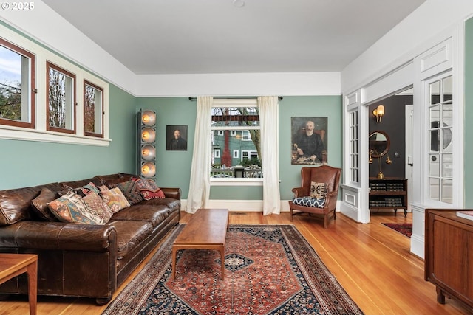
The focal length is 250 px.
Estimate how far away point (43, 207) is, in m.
2.260
